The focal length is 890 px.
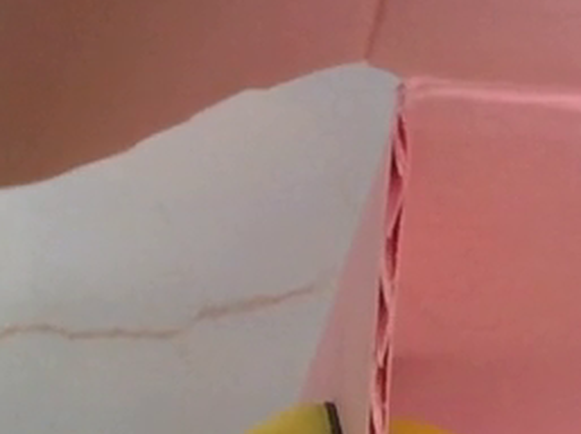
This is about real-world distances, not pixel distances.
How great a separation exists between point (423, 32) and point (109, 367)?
0.386 ft

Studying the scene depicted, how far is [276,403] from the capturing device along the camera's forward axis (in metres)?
0.18

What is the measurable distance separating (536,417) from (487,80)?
0.231 ft

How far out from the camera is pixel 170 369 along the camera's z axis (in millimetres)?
178

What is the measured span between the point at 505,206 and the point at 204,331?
0.318ft

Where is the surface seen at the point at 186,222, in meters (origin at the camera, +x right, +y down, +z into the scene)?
(-0.022, 0.001, 0.194)

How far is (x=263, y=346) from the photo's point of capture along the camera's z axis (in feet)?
0.60

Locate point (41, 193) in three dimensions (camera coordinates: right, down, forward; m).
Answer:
(-0.052, -0.005, 0.192)

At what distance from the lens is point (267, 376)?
18.1cm

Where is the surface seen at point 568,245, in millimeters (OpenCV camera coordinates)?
(33, 3, 105)

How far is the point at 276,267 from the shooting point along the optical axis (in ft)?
0.63

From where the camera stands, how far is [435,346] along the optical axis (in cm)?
12.1

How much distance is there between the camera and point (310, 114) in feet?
0.70

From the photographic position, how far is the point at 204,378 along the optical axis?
0.585ft

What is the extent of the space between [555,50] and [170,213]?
0.411ft

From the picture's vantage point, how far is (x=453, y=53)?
8.1cm
